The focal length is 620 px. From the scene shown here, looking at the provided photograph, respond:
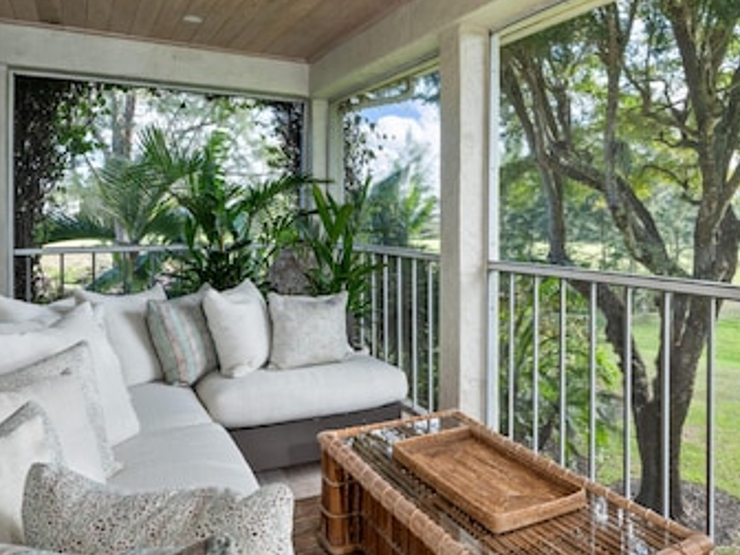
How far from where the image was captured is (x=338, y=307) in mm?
3272

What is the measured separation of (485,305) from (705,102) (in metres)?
1.47

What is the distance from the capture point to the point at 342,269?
4.05 metres

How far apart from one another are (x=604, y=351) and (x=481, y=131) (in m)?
1.24

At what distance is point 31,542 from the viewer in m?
1.01

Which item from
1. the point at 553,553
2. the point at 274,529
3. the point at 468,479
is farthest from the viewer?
the point at 468,479

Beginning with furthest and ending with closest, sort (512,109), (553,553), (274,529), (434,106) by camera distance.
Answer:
1. (434,106)
2. (512,109)
3. (553,553)
4. (274,529)

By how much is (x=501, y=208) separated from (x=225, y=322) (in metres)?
1.45

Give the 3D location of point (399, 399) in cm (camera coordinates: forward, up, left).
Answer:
(314, -59, -17)

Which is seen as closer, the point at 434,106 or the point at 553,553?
the point at 553,553

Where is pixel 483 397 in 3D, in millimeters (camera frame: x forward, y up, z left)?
(3168, -606, -600)

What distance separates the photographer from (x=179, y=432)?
7.67 feet

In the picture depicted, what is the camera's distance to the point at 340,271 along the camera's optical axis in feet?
13.3

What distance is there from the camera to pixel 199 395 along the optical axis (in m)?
2.98

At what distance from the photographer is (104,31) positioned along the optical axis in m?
4.45

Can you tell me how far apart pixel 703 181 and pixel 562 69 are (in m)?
0.95

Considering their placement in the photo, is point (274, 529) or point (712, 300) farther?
point (712, 300)

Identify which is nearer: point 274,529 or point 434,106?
point 274,529

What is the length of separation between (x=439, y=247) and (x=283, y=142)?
224cm

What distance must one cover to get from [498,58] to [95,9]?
8.31 ft

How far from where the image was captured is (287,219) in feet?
15.4

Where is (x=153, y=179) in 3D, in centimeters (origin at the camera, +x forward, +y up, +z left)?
(467, 72, 149)

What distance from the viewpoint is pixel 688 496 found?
233 cm
